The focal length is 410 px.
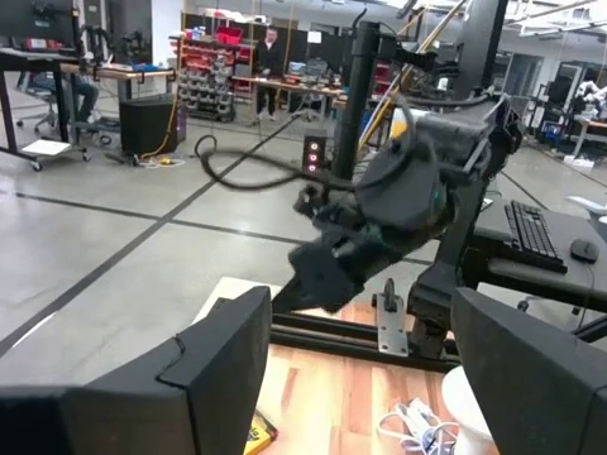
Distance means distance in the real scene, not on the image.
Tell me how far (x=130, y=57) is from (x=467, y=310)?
17.833ft

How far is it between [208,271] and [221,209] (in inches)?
39.62

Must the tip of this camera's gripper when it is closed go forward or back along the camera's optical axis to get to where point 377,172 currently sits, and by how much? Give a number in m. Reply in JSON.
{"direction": "forward", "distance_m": 0.220}

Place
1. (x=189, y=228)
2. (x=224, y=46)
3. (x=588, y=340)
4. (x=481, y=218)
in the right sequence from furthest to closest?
(x=224, y=46)
(x=189, y=228)
(x=481, y=218)
(x=588, y=340)

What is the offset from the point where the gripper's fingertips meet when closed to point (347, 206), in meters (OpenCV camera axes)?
(0.025, -0.040, 0.274)

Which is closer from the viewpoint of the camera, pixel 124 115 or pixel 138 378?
pixel 138 378

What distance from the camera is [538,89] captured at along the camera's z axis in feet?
15.06

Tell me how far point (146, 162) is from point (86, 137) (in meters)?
0.69

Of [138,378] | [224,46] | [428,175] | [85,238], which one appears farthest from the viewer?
[224,46]

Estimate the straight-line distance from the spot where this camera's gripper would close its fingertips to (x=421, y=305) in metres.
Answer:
0.57

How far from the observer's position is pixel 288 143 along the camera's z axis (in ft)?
17.00

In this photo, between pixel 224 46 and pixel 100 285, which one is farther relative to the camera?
pixel 224 46

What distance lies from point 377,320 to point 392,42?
24.55 inches

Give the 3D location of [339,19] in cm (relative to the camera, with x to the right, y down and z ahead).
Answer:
(44.2, -252.0, 494.7)

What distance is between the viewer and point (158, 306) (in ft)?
6.91

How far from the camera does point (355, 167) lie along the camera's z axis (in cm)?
108.6

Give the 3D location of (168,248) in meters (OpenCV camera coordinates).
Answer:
(-0.862, 0.135, 2.681)

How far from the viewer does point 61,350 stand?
69.24 inches

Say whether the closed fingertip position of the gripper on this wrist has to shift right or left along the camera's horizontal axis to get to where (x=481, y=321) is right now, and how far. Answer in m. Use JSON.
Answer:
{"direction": "right", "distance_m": 0.023}

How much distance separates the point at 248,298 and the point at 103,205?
11.259 feet

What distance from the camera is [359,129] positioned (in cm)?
100.2

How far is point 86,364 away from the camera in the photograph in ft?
5.59

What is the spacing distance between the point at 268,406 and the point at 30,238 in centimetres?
263.4

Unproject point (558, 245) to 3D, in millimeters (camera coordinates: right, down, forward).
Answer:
(653, 47, 1009)

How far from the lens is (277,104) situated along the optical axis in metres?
5.77

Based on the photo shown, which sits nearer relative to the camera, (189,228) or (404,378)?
(404,378)

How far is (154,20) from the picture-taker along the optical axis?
481.6cm
